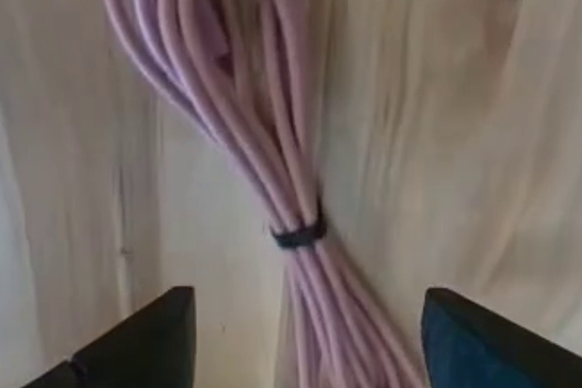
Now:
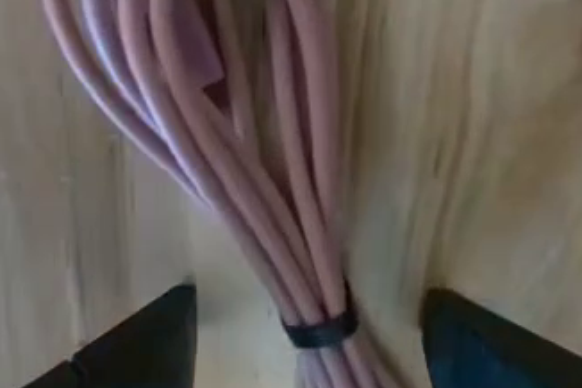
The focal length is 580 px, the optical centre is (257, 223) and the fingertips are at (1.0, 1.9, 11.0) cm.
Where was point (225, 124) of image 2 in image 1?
[231, 87]
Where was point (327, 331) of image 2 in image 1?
[304, 235]
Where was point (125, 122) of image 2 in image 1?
[162, 86]
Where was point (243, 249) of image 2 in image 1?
[243, 173]
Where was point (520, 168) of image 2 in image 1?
[447, 118]
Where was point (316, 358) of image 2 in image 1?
[296, 257]
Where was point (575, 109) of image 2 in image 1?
[485, 75]
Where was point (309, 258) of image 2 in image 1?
[290, 181]
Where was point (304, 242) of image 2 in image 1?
[286, 169]
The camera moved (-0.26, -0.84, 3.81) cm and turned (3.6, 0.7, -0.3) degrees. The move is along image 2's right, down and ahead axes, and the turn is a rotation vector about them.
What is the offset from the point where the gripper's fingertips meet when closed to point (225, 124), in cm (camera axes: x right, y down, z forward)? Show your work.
In image 1: (231, 87)
Lens distortion: small
With the camera's turn undone = (231, 87) rotated by (-3.6, -0.7, 0.3) degrees = (225, 125)
Shift in y = 125 - 124 = 1 px, too small to triangulate
Depth: about 9.0 cm
Right of the camera = (x - centre x) * depth / focal length = (225 - 257) * 9.0 / 580 = -0.5 cm
Down from the camera = (y - centre y) * depth / focal length = (124 - 223) * 9.0 / 580 = -1.5 cm
Offset = (right, down, depth) - fingertips = (-0.5, -1.5, 9.0) - (1.0, 1.9, 11.0) = (-1.5, -3.4, -2.0) cm
Between the fingers? no
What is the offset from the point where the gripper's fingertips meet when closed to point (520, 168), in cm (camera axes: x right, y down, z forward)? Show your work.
In image 1: (447, 118)
Lens distortion: small
With the camera's turn undone = (447, 118) rotated by (-3.6, -0.7, 0.3) degrees = (438, 157)
Shift in x = 438 - 520 = -82 px
Pixels from centre = 438 - 257 = 181 px
Depth = (focal length * move right - pixels from centre * move ahead) / shift = (580 * (-0.26) - 181 * 3.81) / (-82) = (-150.8 - 689.61) / (-82) = -840.41 / (-82) = 10.2 cm
Right of the camera = (x - centre x) * depth / focal length = (520 - 257) * 10.2 / 580 = 4.6 cm
Down from the camera = (y - centre y) * depth / focal length = (168 - 223) * 10.2 / 580 = -1.0 cm
Offset = (right, down, depth) - fingertips = (4.6, -1.0, 10.2) - (1.0, 1.9, 11.0) = (3.6, -2.9, -0.8) cm
Between the fingers? no
